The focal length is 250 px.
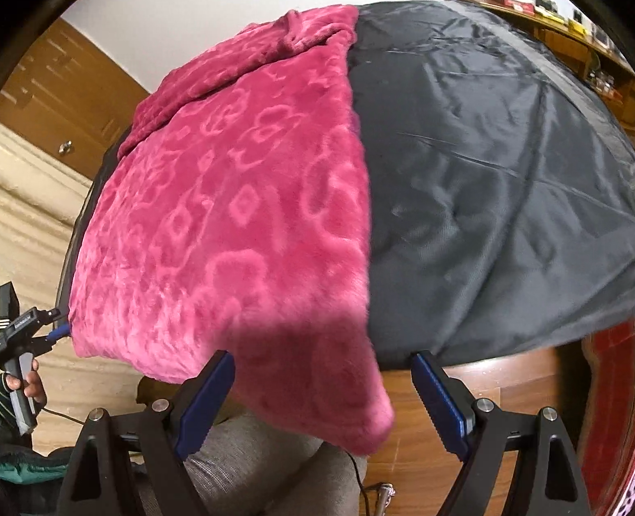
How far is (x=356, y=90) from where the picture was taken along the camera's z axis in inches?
7.91

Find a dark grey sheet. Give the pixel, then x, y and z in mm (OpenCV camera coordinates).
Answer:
(503, 191), at (119, -46, 128)

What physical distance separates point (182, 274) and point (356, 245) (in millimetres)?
129

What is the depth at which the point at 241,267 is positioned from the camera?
0.147 meters

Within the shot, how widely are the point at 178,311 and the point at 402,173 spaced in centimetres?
18.1

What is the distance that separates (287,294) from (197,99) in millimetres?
365

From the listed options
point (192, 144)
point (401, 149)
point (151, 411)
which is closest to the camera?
point (151, 411)

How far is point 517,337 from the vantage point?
0.094 meters

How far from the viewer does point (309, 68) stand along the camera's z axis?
0.217 metres

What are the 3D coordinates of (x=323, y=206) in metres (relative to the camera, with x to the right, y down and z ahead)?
(0.003, -0.028, 0.137)

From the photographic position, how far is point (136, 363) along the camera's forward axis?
17.9 centimetres

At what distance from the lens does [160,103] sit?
0.348m

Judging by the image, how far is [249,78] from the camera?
264 millimetres

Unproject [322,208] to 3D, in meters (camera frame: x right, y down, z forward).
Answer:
(0.002, -0.027, 0.137)

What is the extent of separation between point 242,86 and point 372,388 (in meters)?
0.345

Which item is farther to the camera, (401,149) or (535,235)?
(401,149)

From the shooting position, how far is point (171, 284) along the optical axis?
172mm

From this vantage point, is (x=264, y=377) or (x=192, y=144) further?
(x=192, y=144)

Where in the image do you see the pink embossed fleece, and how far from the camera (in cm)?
(220, 224), 16.9 cm
